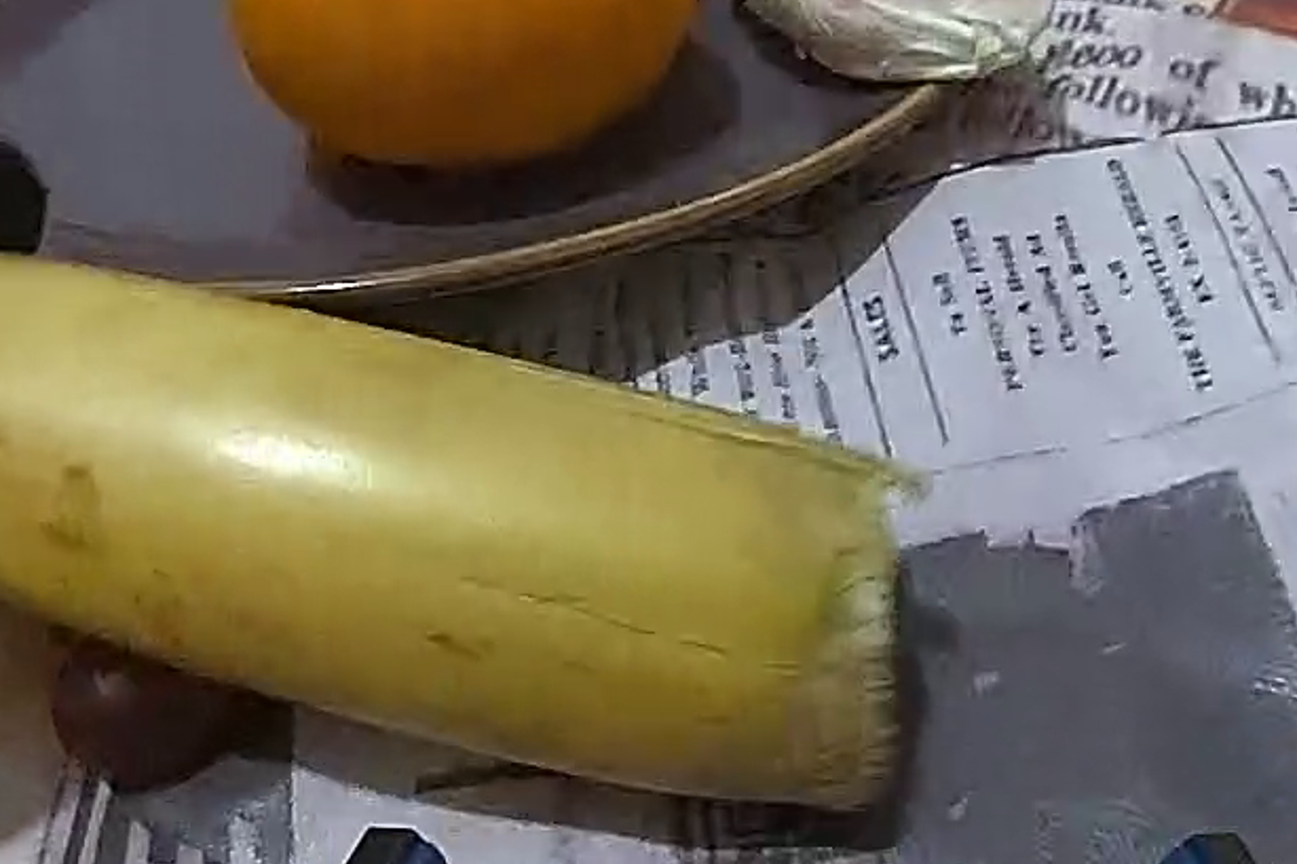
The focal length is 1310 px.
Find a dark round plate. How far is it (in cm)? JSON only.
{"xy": [74, 41], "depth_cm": 20.1}
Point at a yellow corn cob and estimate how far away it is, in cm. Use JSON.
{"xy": [345, 518], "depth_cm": 10.8}
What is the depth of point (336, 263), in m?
0.152
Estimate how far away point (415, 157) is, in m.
0.156
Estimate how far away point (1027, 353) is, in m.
0.160
